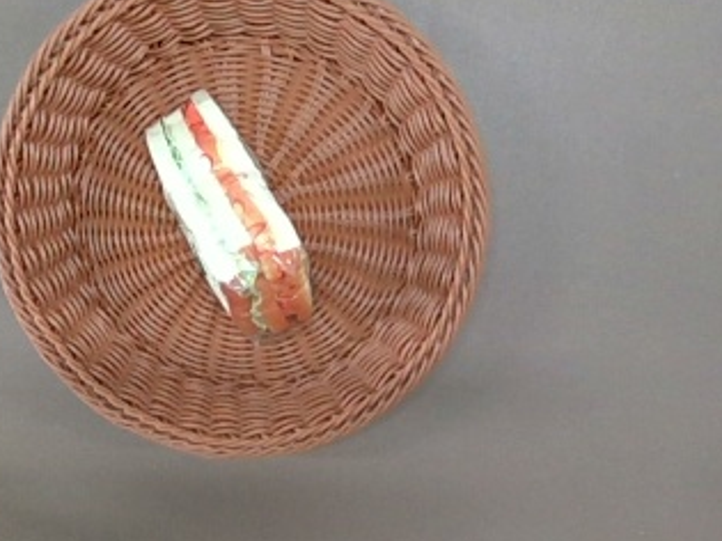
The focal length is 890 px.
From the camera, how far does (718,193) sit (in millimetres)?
587

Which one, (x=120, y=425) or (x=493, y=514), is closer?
(x=120, y=425)

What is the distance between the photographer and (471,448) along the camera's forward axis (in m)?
0.603

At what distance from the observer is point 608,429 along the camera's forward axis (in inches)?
23.72

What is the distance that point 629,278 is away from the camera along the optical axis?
592mm

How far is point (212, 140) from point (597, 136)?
243 mm

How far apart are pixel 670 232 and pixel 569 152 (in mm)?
85

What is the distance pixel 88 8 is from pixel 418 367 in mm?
280

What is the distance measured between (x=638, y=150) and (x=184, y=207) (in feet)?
0.951

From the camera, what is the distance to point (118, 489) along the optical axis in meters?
0.602

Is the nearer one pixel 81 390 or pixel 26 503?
pixel 81 390

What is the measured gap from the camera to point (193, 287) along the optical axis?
0.579m

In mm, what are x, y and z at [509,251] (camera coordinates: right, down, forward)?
(97, -11, 588)

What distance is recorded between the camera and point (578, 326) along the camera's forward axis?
595 mm

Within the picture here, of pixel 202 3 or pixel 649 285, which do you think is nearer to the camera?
pixel 202 3

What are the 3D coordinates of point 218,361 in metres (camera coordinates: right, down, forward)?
(-0.094, 0.060, 0.582)

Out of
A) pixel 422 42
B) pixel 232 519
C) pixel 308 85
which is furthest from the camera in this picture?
pixel 232 519

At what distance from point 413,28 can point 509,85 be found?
0.085 m

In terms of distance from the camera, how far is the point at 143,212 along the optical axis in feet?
1.857

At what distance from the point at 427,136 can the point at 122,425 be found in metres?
0.256

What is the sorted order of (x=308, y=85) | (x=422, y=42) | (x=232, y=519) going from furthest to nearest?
1. (x=232, y=519)
2. (x=308, y=85)
3. (x=422, y=42)

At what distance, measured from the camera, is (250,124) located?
570 mm

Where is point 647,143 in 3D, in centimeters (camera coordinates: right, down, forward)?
(18.2, -7.9, 58.3)
